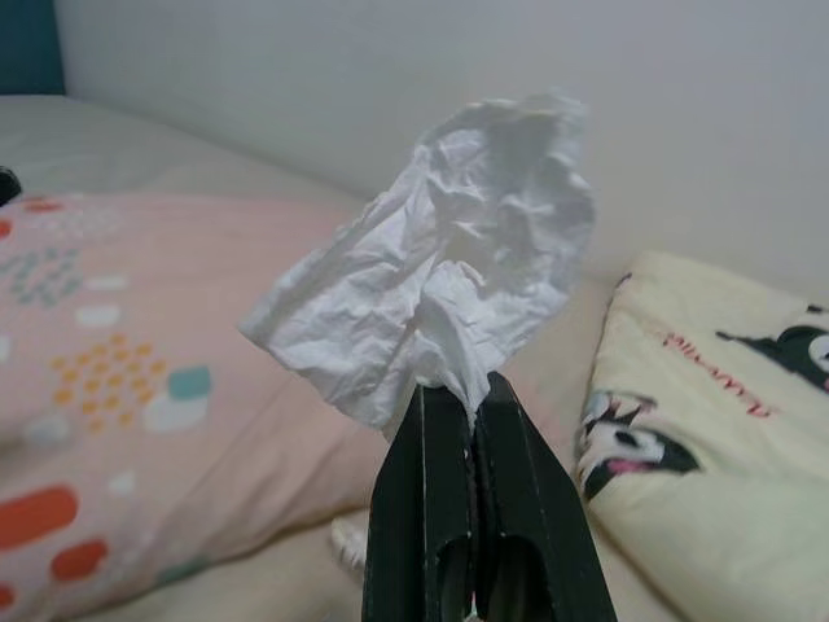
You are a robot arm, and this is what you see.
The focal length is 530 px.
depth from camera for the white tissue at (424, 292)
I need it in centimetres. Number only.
11.3
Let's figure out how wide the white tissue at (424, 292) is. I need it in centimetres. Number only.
4.5
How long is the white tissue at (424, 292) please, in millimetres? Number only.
79
